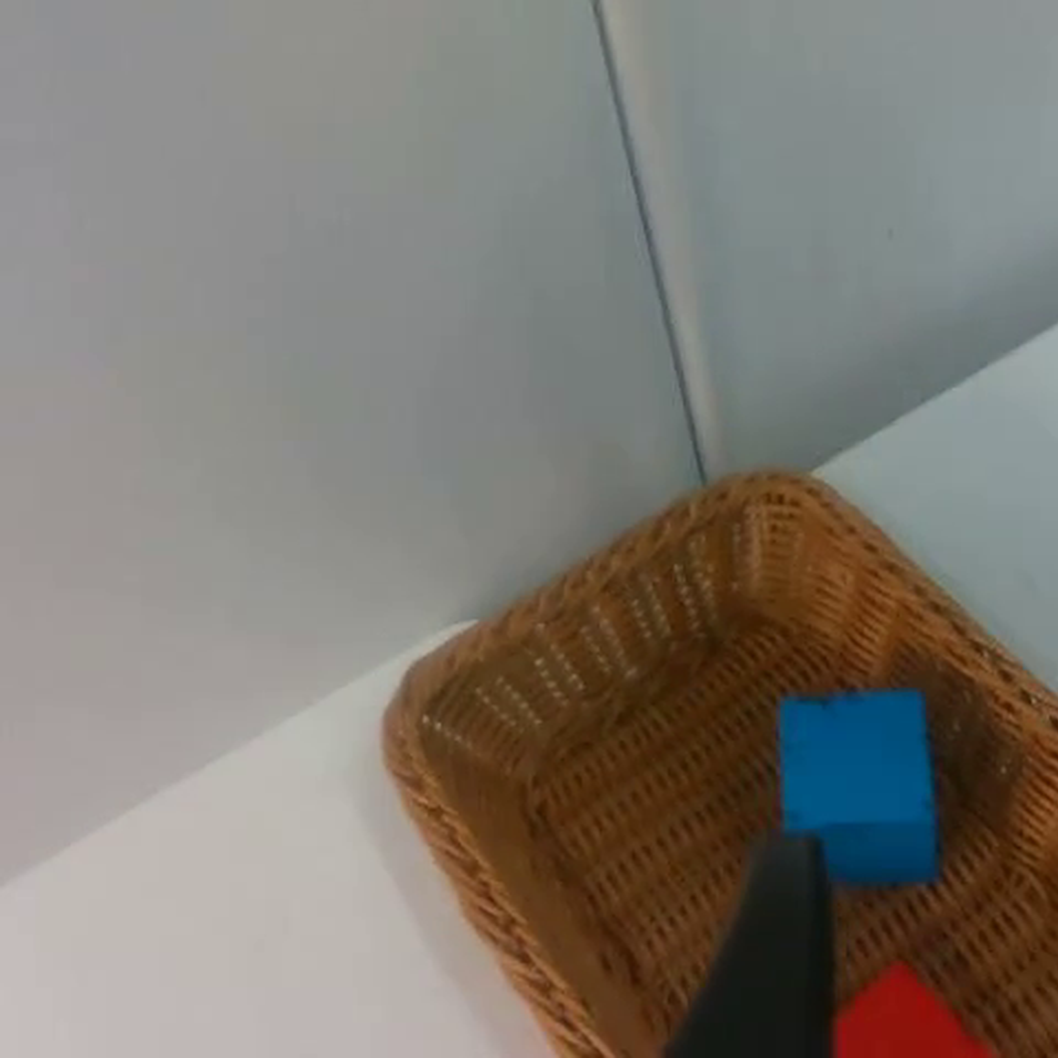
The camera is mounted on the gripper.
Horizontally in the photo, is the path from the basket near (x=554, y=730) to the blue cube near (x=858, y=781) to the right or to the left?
right
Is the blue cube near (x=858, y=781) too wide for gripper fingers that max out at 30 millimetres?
yes
